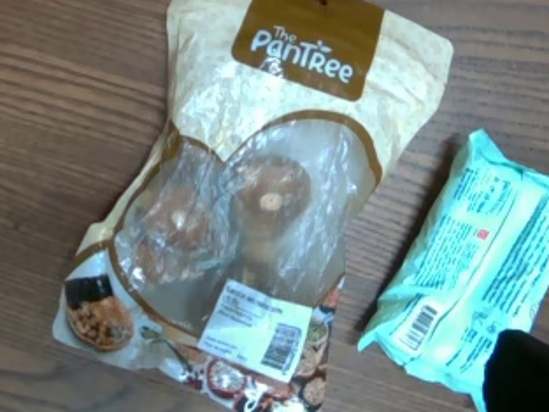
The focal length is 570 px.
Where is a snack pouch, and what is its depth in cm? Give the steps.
Location: (513, 220)
Edges: (419, 377), (537, 172)
Size in pixels = √((537 − 419)² + (377 − 172)²) = 237 px
Actual size ≈ 12.1 cm
Distance from the camera = focal length × actual size ÷ size in pixels = 570 × 12.1 ÷ 237 = 29.1 cm
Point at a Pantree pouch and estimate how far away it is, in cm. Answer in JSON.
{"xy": [306, 74], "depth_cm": 28.4}
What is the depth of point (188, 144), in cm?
28.3
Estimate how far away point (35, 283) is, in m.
0.314
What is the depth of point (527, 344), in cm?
8.6
